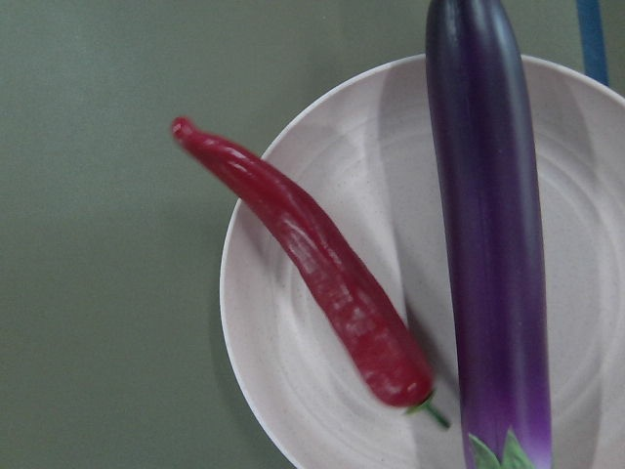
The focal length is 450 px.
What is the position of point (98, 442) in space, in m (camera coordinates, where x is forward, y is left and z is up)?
(0.278, 0.132, -0.126)

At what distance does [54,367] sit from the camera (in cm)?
28.3

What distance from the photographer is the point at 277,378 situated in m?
0.24

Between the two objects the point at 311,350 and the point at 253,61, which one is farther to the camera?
the point at 253,61

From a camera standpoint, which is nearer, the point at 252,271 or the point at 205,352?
the point at 252,271

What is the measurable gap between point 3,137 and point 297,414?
0.26 meters

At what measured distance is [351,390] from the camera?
240 millimetres

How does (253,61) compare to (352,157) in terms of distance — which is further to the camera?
(253,61)

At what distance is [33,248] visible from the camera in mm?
289

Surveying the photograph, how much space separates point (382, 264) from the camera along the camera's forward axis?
0.24 meters

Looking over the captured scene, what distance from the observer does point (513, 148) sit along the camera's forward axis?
0.601ft

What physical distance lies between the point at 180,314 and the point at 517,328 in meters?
0.18

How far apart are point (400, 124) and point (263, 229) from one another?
0.291 feet

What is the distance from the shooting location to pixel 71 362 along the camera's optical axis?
281 millimetres

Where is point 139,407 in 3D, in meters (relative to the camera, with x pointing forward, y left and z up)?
(0.272, 0.104, -0.102)

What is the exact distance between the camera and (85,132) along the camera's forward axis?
11.22 inches

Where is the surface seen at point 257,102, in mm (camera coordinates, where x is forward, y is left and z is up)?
(262, 32, 78)

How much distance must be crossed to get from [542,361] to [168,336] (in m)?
0.20

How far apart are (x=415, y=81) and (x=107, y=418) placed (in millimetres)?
261

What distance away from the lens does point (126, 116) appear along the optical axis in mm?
279

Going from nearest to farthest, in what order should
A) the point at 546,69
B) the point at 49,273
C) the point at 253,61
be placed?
the point at 546,69 < the point at 253,61 < the point at 49,273

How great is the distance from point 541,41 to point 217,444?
281 millimetres

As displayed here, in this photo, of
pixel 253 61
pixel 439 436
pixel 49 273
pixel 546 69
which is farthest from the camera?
pixel 49 273
